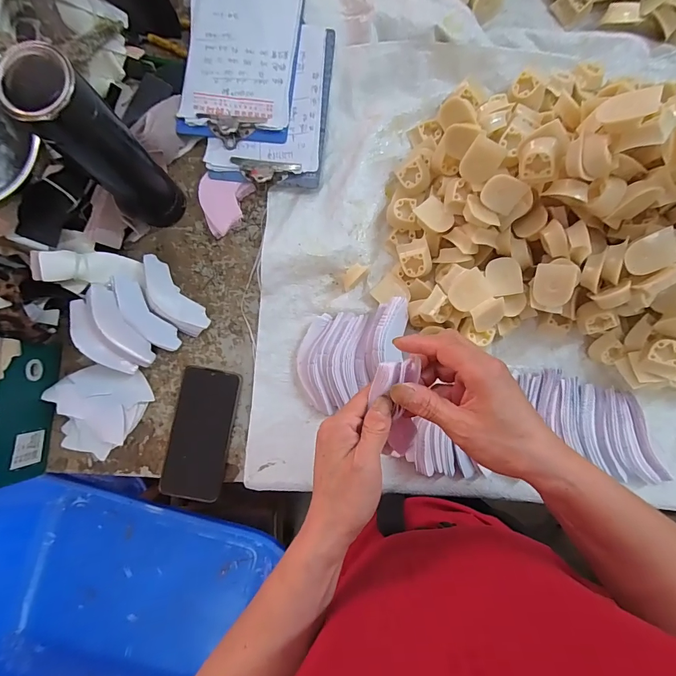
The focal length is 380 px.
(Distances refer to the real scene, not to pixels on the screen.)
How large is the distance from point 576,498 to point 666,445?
1.237ft

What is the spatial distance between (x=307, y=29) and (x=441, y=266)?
0.373 m

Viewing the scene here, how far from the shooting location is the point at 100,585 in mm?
723

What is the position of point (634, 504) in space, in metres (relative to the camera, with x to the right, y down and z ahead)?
(0.183, 0.103, 0.232)

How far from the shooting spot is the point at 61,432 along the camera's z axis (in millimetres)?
490

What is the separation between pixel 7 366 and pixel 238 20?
0.527 metres

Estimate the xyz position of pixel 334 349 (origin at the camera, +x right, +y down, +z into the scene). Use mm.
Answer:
(-4, 15, 469)

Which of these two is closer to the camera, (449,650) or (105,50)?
(449,650)

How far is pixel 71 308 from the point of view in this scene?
478 mm

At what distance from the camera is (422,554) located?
29.4cm

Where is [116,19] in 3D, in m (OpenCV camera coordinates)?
(-0.286, -0.411, 0.501)

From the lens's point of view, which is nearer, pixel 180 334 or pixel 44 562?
pixel 180 334

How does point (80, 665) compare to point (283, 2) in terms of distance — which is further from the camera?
point (80, 665)

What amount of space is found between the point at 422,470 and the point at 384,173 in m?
0.391

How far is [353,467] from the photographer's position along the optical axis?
255 millimetres

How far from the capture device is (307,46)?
1.725 ft

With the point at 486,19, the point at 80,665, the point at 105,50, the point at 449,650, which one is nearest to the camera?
the point at 449,650

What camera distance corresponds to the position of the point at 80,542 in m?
0.726

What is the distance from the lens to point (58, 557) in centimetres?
72.0

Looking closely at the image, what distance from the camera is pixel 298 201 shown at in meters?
0.519

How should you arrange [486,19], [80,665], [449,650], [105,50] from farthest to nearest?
[80,665]
[486,19]
[105,50]
[449,650]

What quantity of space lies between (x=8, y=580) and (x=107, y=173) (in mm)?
766

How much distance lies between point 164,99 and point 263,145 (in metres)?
0.145
